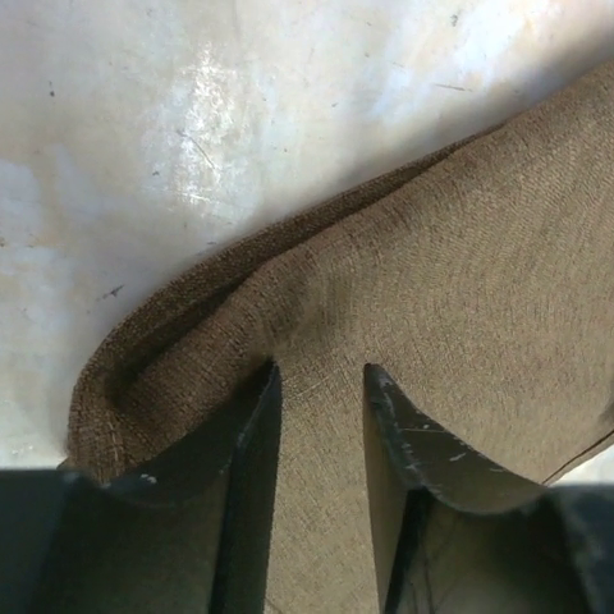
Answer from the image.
Question: By how much, and which way, is the cloth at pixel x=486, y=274 off to the side of the gripper? I need it in cm. A rough figure will do. Leave out the unit. Count right as positive.
Answer: +5

Question: How far to go forward till I'm level with the cloth? I need it in cm. A rough figure will do. Leave out the unit.
Answer: 4

